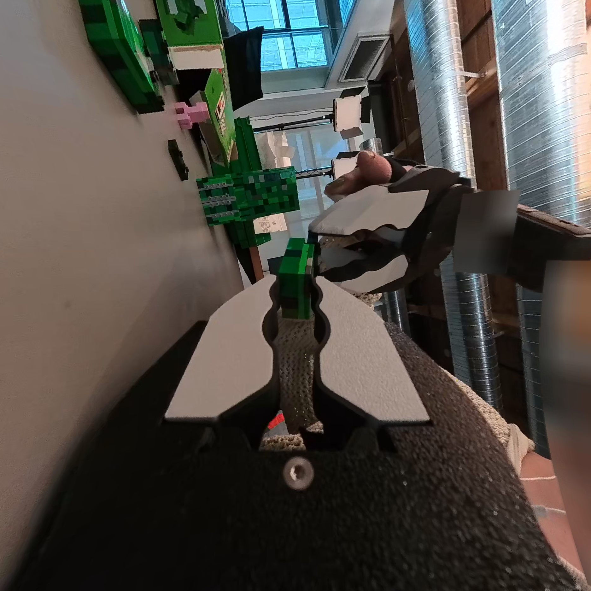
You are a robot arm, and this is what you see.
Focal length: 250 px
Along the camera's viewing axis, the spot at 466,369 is 276.4 cm out.
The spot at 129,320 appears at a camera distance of 10.1 cm.
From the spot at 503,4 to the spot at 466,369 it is 303.7 cm.
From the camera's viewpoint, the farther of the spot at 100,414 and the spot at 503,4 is the spot at 503,4.
